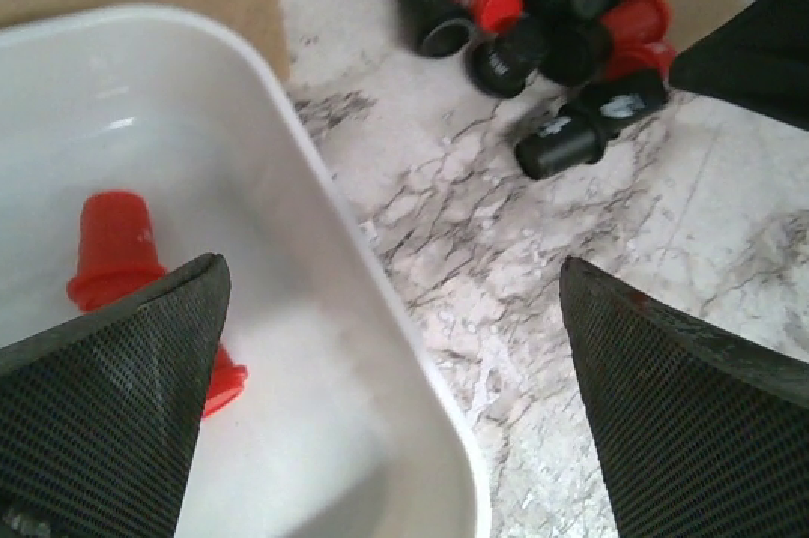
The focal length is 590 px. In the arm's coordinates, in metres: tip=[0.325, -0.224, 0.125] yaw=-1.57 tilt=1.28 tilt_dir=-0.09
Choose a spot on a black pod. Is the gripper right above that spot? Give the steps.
Black pod: pixel (439, 29)
Where the gripper would land: (299, 338)
Error right in the picture ≈ 0.059 m
Error up in the picture ≈ 0.159 m
Picture right, in the arm's axes = (cos(yaw), sin(yaw)) = (cos(-1.57), sin(-1.57)) = (0.001, -1.000)
Picture up, in the arm's axes = (-sin(yaw), cos(yaw)) = (1.000, 0.001)
Move = error right × picture right + error up × picture up = 0.059 × (0.001, -1.000) + 0.159 × (1.000, 0.001) = (0.159, -0.059) m
Target = tip + move = (0.325, -0.224) + (0.159, -0.059) = (0.484, -0.283) m
Distance to move = √(0.159² + (-0.059)²) = 0.170 m
Lined up (within 0.02 m)? 0.170 ≥ 0.02, so no
